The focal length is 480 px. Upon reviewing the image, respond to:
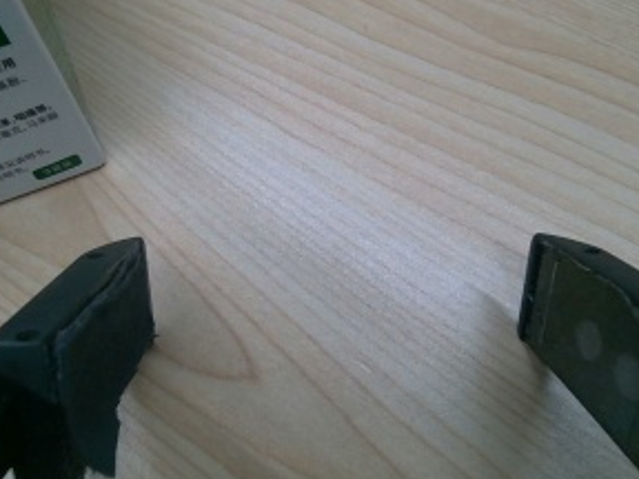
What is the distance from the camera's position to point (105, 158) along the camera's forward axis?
11.9 centimetres

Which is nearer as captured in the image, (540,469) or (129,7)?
(540,469)

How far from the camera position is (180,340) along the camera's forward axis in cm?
10.0

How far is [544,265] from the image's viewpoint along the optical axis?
8.4 cm

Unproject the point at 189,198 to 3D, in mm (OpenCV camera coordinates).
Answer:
(-32, -10, 117)

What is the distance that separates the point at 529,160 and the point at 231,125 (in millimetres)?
78

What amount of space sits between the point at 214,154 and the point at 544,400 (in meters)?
0.093

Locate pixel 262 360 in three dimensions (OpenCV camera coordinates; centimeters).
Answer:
(-1.2, 2.5, 9.9)

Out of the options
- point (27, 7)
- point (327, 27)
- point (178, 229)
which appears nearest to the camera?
point (27, 7)

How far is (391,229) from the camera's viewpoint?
4.54 inches

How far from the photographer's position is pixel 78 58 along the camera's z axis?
0.138 meters

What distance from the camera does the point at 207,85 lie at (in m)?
0.134

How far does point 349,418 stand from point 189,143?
7.8cm

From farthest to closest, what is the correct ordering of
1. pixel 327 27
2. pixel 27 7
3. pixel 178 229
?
1. pixel 327 27
2. pixel 178 229
3. pixel 27 7

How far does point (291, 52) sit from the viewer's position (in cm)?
14.2

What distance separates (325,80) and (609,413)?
0.342 feet

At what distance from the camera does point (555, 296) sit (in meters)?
0.081

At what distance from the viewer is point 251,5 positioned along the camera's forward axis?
0.152m

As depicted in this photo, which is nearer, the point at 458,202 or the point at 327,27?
the point at 458,202

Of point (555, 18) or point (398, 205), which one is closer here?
point (398, 205)

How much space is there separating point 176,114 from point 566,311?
0.341 ft

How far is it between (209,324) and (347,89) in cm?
7.6

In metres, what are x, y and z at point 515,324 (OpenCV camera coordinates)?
(0.042, 0.018, 0.106)
